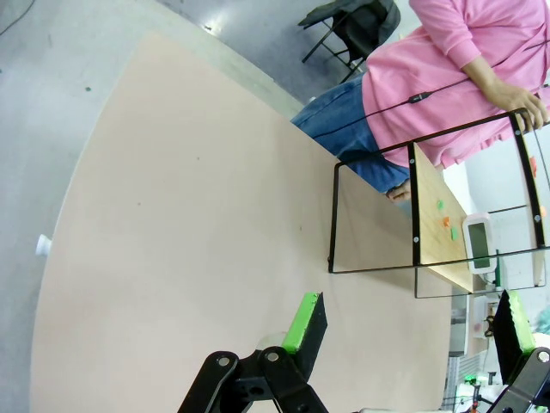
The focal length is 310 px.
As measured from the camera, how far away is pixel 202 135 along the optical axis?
16.76 inches

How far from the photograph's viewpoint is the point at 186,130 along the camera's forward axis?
40.8cm

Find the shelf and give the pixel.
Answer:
[439, 215]

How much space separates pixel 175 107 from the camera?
401 millimetres
